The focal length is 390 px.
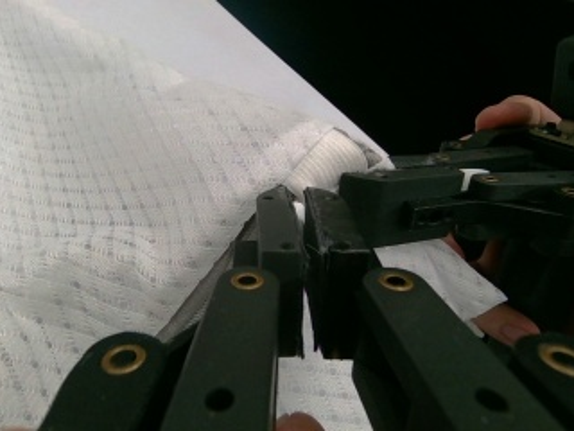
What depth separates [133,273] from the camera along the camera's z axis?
138 mm

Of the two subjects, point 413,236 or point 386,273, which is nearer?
point 386,273

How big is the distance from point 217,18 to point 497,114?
247 millimetres

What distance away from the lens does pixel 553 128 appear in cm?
16.5

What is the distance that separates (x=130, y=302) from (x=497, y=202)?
5.18 inches

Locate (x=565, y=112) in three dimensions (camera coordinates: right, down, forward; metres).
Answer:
(0.112, -0.042, 0.164)

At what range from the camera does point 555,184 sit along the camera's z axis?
13.3cm

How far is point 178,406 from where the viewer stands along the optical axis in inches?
1.88

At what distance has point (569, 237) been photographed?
0.13 metres

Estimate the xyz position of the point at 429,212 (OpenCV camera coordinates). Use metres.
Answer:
(0.048, -0.001, 0.135)

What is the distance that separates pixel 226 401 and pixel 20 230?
0.399 feet

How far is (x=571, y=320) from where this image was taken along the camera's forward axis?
0.16m

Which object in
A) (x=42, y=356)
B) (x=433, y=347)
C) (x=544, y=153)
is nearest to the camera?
(x=433, y=347)

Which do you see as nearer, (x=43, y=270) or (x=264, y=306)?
(x=264, y=306)

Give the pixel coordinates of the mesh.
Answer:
(13, 180)

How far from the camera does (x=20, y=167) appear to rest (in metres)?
0.15

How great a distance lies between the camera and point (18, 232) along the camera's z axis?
132 millimetres

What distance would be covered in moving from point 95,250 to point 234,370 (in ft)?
0.35
